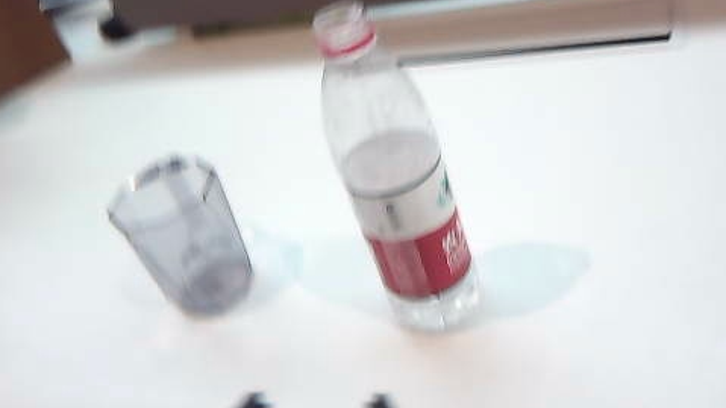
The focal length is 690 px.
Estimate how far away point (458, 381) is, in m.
0.422
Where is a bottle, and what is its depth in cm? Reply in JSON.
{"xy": [384, 146], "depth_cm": 37.6}
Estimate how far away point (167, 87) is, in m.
0.927
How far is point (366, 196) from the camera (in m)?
0.391
